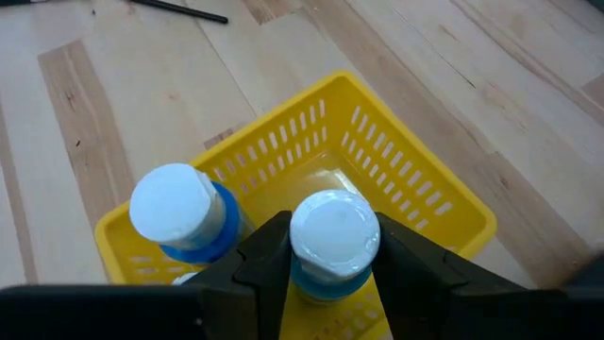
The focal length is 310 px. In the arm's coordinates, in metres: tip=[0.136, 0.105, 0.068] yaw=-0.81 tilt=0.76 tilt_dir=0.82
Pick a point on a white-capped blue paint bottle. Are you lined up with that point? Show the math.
White-capped blue paint bottle: pixel (332, 240)
Where the gripper would land, going straight down: (331, 223)
Error right in the image ≈ -0.001 m
Error up in the image ≈ -0.010 m
Image right, in the arm's axes = (cos(yaw), sin(yaw)) = (cos(-0.81), sin(-0.81)) = (0.689, -0.724)
Image up, in the arm's axes = (-sin(yaw), cos(yaw)) = (0.724, 0.689)
Move = error right × image right + error up × image up = -0.001 × (0.689, -0.724) + (-0.010) × (0.724, 0.689) = (-0.008, -0.006) m
New position = tip + move = (0.136, 0.105) + (-0.008, -0.006) = (0.128, 0.099) m
Length of the move = √((-0.008)² + (-0.006)²) = 0.010 m
Lined up (within 0.02 m)? 0.010 < 0.02, so yes
